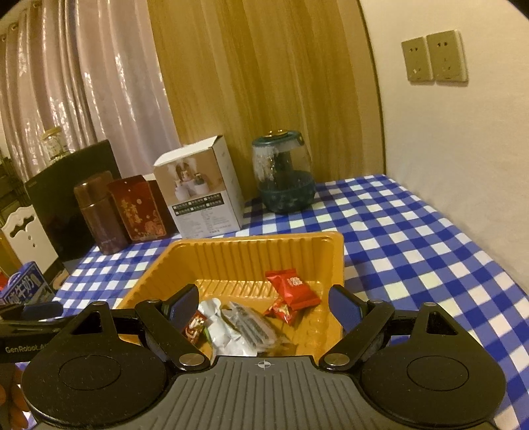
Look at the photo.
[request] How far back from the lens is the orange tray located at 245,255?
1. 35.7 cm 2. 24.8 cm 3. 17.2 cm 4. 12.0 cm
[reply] 1.
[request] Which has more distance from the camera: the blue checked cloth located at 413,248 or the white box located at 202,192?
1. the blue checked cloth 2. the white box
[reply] 2.
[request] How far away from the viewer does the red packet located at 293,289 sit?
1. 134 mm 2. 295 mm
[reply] 2.
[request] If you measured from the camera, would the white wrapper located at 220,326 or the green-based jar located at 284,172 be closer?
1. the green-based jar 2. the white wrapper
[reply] 2.
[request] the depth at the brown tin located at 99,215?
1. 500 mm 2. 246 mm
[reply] 1.
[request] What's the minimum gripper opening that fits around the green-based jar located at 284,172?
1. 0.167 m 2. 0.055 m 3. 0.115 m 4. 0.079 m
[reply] 3.
